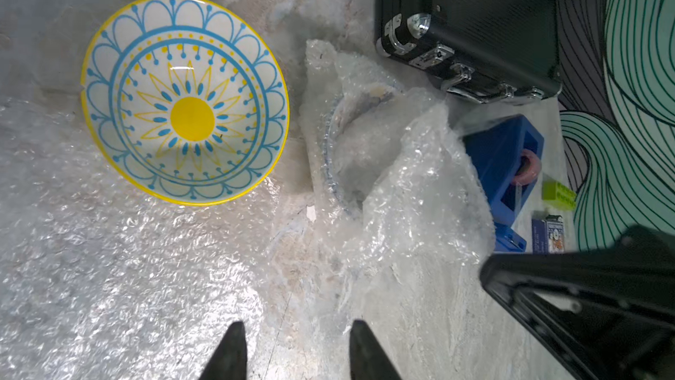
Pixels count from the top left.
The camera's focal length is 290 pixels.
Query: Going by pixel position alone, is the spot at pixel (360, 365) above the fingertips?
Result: Nope.
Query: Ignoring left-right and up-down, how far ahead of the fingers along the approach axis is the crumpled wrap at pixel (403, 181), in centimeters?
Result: 12.7
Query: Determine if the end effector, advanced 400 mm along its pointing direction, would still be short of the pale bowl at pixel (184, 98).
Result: Nope.
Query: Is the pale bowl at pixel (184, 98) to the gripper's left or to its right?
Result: left
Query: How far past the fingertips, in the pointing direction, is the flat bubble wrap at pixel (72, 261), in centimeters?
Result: 7.7
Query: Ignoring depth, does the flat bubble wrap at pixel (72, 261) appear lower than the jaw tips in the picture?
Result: Nope.
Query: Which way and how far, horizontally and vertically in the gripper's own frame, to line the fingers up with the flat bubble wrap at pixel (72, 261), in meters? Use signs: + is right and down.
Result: -0.147, 0.047
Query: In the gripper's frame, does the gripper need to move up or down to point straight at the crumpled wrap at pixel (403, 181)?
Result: down
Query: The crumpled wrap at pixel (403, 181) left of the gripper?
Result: Nope.
